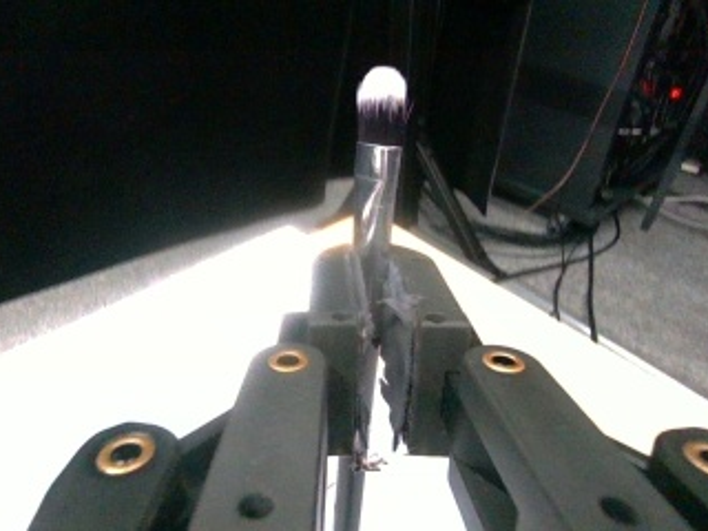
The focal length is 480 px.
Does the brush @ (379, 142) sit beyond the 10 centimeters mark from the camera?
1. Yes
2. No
2.
